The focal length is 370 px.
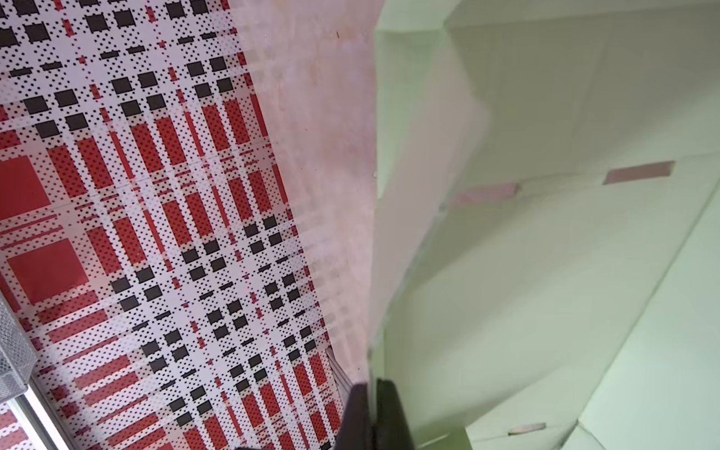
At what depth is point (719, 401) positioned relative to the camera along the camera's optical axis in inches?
5.20

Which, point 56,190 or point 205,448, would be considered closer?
point 56,190

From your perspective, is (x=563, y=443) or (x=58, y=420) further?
(x=58, y=420)

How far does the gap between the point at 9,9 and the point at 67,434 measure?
1.812 feet

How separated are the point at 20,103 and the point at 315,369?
61.6cm

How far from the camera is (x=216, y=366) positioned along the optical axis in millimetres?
674

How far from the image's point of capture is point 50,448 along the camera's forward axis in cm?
56.4

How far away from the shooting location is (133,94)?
0.531 meters

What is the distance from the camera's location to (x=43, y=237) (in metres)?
0.521

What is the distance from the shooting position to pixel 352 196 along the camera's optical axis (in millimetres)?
358

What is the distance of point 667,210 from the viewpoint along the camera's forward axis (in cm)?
11.6

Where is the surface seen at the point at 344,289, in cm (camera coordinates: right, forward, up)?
(-1.9, 49.6, -7.8)

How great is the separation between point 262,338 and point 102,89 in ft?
1.491

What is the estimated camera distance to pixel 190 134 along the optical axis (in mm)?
576

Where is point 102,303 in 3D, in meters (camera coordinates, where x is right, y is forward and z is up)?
(-0.384, 0.573, -0.108)

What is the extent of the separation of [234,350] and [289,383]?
135 mm

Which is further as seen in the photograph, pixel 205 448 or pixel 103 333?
pixel 205 448

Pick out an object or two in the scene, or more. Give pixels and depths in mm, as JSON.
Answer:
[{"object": "green card", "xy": [692, 273], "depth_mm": 128}]
